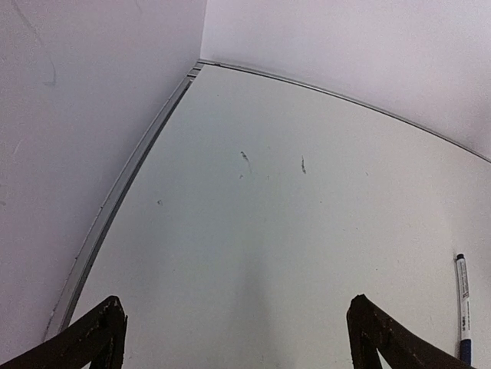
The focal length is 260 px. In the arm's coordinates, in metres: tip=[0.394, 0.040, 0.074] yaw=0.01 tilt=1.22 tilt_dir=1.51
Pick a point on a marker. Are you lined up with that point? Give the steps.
Marker: at (461, 259)
Where the gripper would land, going straight down: (217, 341)
Error right in the picture ≈ 0.281 m
Error up in the picture ≈ 0.057 m
Picture right, in the arm's axes = (cos(yaw), sin(yaw)) = (cos(0.01), sin(0.01)) = (1.000, 0.010)
Picture up, in the arm's axes = (-sin(yaw), cos(yaw)) = (-0.010, 1.000)
Move = error right × picture right + error up × picture up = 0.281 × (1.000, 0.010) + 0.057 × (-0.010, 1.000) = (0.280, 0.060) m
Goal = tip + move = (0.394, 0.040) + (0.280, 0.060) = (0.674, 0.100) m
Length of the move = √(0.280² + 0.060²) = 0.286 m
Lined up (within 0.02 m)? 0.286 ≥ 0.02, so no
